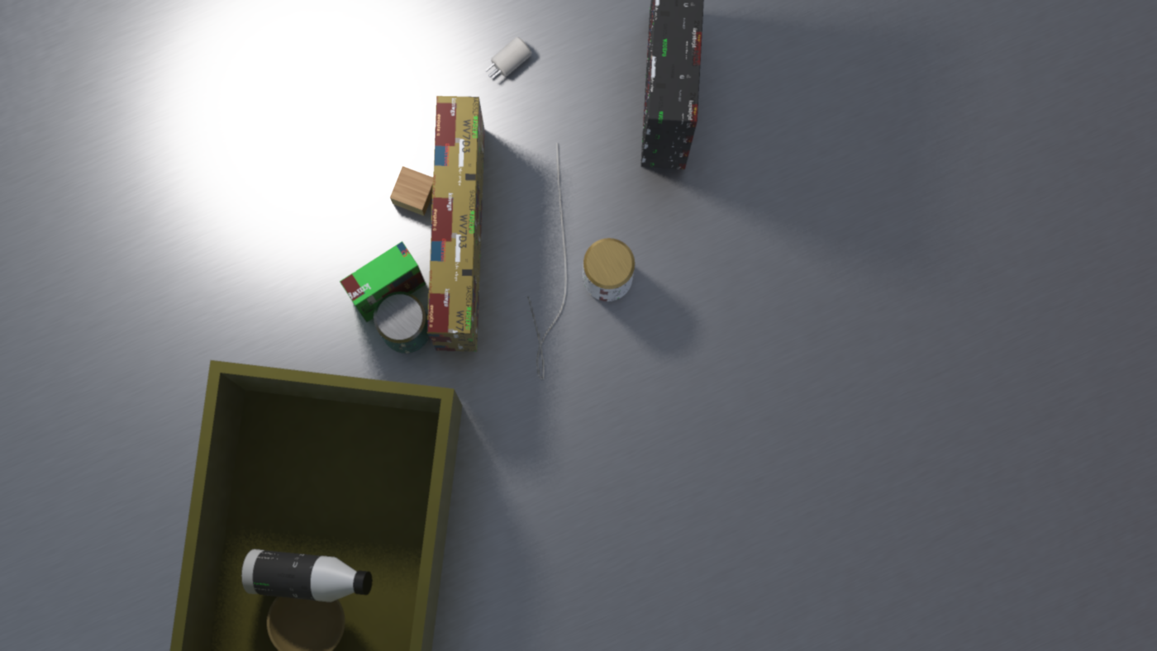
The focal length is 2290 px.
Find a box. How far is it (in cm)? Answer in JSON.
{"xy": [456, 224], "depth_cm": 284.8}
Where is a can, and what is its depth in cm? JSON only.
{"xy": [608, 269], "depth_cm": 291.3}
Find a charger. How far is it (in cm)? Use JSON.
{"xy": [509, 58], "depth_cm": 303.9}
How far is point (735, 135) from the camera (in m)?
3.060
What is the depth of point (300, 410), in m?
3.008
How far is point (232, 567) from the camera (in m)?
2.982
